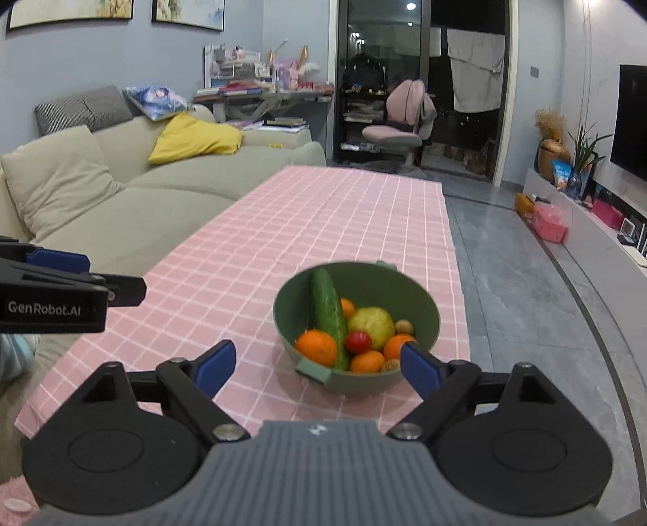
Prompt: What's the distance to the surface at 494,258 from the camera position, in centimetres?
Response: 136.9

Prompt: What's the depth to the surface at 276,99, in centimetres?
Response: 171.0

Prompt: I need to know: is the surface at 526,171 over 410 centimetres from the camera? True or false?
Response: false

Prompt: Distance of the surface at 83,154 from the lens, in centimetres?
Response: 78.4

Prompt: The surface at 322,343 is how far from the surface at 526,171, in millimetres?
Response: 2949

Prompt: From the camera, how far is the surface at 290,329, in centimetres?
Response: 37.1

